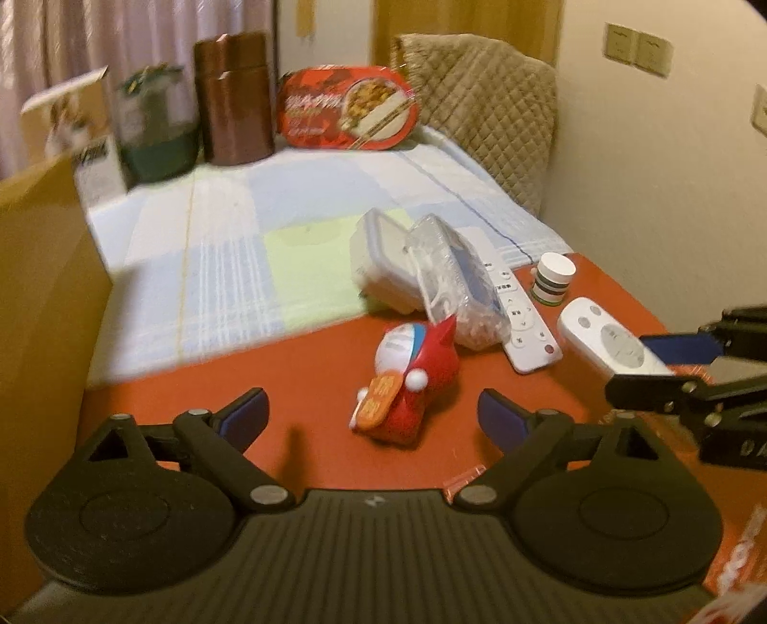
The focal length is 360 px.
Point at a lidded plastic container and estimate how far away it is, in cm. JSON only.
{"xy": [379, 268], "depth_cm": 21.3}
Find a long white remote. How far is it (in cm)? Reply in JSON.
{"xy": [520, 314], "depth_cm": 23.7}
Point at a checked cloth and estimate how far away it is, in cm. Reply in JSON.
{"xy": [230, 268], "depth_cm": 28.3}
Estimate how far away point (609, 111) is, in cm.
59.6
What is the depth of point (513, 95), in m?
0.614
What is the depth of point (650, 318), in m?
0.257
